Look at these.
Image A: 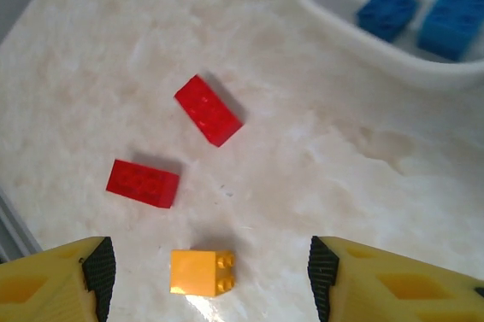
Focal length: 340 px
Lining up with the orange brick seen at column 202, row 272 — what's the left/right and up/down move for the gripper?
left: 0.6 centimeters and down: 13.4 centimeters
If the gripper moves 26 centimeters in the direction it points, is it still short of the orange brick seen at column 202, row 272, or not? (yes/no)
no
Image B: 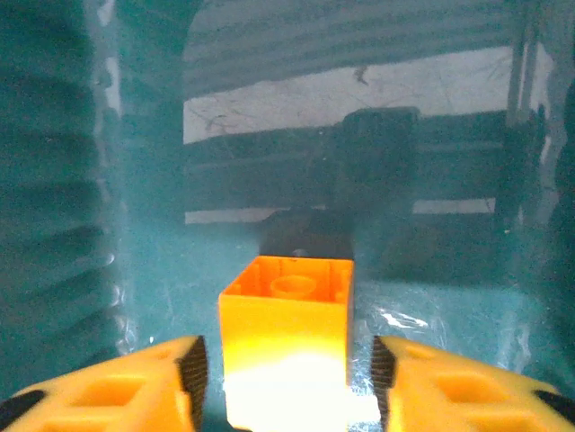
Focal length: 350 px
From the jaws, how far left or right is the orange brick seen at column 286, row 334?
left: 0.1 centimeters
